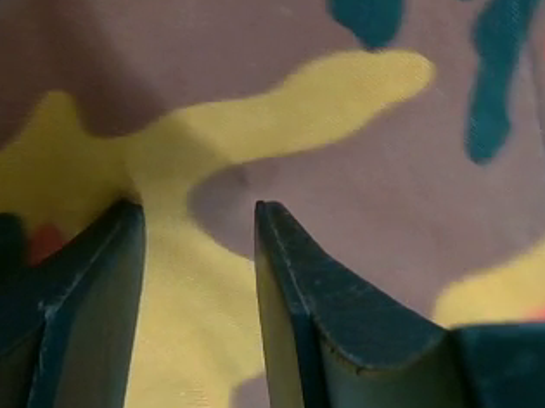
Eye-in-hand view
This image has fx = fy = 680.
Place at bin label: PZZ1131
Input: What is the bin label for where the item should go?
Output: The bin label is PZZ1131.
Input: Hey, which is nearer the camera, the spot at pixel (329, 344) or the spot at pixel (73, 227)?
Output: the spot at pixel (329, 344)
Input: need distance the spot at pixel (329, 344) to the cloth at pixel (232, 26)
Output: 9.1 centimetres
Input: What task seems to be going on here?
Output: Possibly handling a piece of fabric
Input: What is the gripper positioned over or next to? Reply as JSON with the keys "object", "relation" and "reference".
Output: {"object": "gripper", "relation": "next to", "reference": "patterned fabric"}
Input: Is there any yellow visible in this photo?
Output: Yes, there is.
